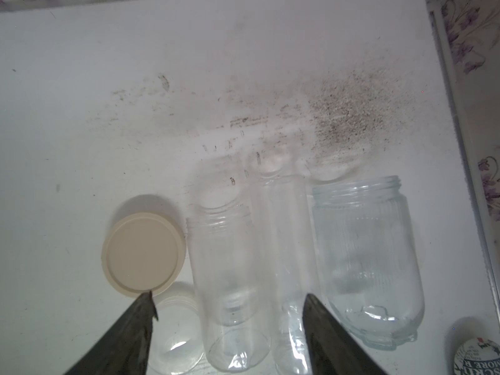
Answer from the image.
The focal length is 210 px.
How far forward of the tool tip is the jar at x=228, y=271, along the tool axis (millimeters)? -> 107 mm
how far the tan lid at x=144, y=245 from gripper fingers
Report lengths in millimeters. -> 150 mm
